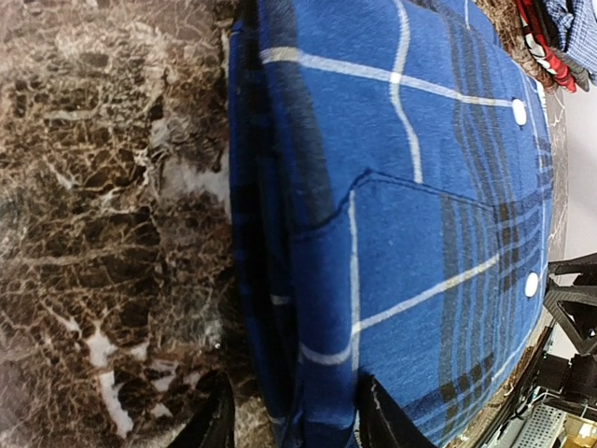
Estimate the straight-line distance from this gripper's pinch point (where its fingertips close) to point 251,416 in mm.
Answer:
27

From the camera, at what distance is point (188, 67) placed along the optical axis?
0.079 meters

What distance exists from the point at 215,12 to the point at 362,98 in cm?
5.2

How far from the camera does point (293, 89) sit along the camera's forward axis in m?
0.063

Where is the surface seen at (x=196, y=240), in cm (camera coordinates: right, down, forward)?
(-2.6, 0.4, 8.7)

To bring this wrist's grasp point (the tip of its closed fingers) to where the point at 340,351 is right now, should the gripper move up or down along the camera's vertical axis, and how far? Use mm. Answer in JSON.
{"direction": "up", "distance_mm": 23}

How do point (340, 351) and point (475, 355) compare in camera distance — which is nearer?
point (340, 351)

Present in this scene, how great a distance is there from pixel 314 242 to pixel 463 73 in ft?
0.289

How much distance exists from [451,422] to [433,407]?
2.0 cm

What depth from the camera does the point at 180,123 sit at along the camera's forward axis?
80 mm

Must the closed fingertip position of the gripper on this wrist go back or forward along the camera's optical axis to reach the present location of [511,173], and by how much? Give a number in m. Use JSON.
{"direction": "forward", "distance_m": 0.022}

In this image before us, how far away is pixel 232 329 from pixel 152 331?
1.01 inches

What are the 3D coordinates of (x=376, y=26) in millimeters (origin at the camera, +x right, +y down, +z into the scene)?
(23, -54, 74)

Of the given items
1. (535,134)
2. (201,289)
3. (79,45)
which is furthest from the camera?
(535,134)

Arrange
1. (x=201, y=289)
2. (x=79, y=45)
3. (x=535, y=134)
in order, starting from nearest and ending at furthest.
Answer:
1. (x=79, y=45)
2. (x=201, y=289)
3. (x=535, y=134)

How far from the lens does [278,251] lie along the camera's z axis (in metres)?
0.079

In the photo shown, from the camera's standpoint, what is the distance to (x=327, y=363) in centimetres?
7.5

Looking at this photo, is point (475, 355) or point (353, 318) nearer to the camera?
point (353, 318)

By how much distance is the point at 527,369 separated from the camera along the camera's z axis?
39.5cm

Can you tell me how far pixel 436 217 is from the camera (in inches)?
3.44

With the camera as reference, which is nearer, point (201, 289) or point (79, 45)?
point (79, 45)

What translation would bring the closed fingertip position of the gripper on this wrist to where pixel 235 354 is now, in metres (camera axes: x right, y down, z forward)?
(-0.020, -0.012, 0.005)

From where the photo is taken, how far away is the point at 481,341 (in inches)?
4.27

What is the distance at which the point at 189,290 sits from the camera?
3.43 inches

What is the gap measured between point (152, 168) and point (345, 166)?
49 millimetres

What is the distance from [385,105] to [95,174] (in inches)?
3.00

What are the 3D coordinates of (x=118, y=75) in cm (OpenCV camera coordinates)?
(-4.5, -3.9, 6.9)
